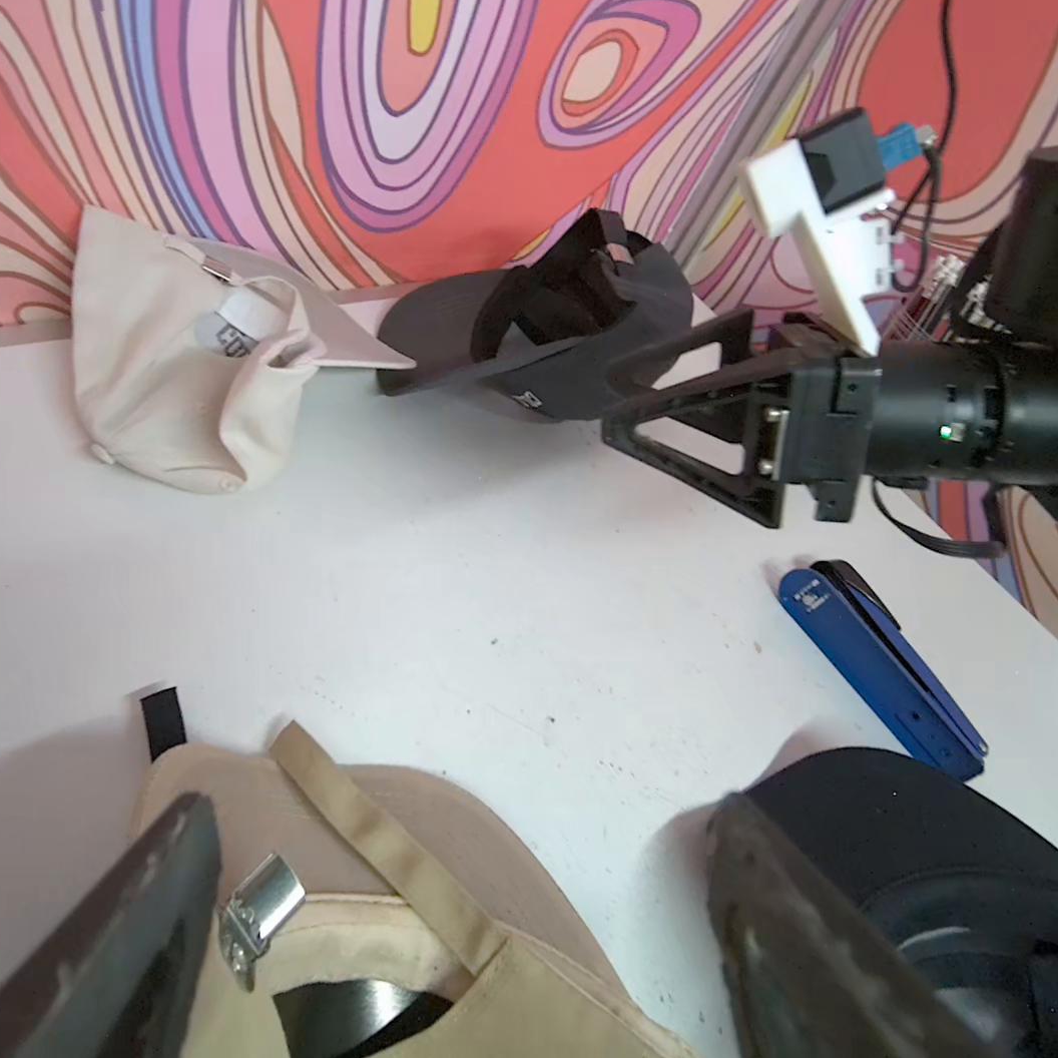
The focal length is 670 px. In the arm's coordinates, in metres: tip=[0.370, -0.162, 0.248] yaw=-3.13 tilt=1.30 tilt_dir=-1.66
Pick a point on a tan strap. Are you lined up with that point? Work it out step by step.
Tan strap: pixel (366, 826)
Going straight down, the gripper lands: below the picture
Offset right in the picture ≈ 0.030 m
Offset up in the picture ≈ 0.070 m
Picture right, in the arm's axes = (cos(yaw), sin(yaw)) = (cos(-3.13), sin(-3.13)) = (-1.000, -0.012)
Picture up, in the arm's axes = (-sin(yaw), cos(yaw)) = (0.012, -1.000)
Move = offset right × picture right + offset up × picture up = 0.030 × (-1.000, -0.012) + 0.070 × (0.012, -1.000) = (-0.029, -0.070) m
New position = tip + move = (0.370, -0.162) + (-0.029, -0.070) = (0.341, -0.232) m
Length of the move = √((-0.029)² + (-0.070)²) = 0.076 m
Lined up (within 0.02 m)? 0.076 ≥ 0.02, so no
